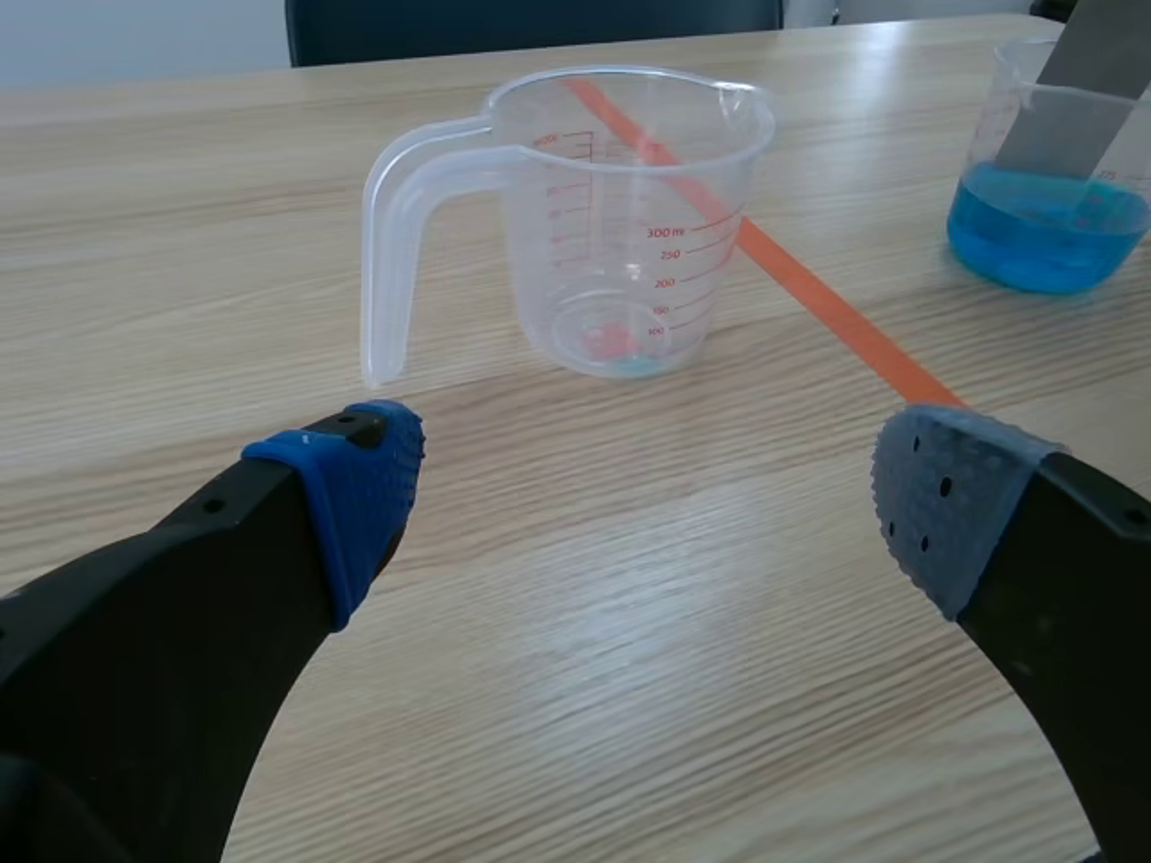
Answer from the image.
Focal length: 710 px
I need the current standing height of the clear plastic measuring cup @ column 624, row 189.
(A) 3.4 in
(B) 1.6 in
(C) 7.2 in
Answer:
A
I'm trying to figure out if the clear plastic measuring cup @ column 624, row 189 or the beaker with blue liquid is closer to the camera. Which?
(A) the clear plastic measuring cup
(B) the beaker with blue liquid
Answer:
A
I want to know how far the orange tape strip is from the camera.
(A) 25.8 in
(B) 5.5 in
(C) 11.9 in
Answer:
C
